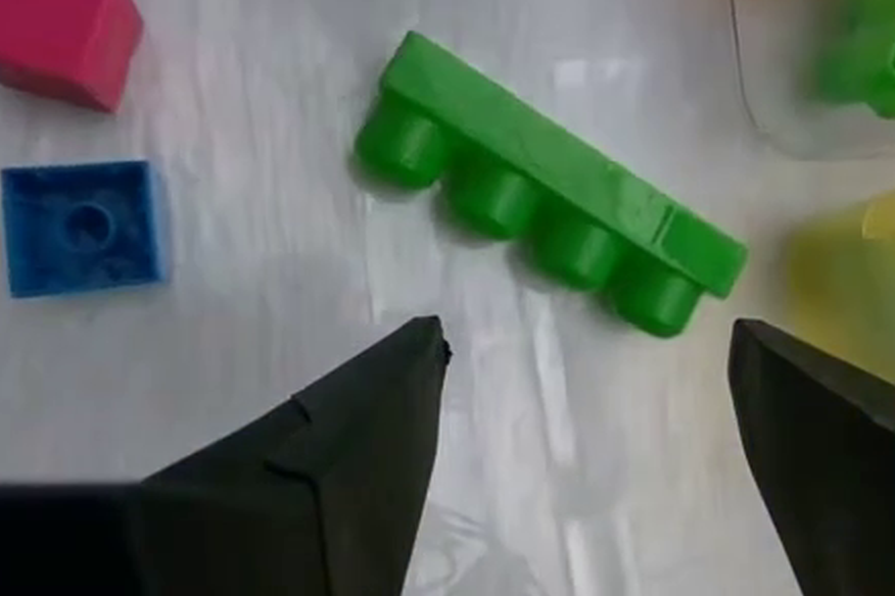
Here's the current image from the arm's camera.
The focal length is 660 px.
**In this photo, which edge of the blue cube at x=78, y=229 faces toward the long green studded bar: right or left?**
right

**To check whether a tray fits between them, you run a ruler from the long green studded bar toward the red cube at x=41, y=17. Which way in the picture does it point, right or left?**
left

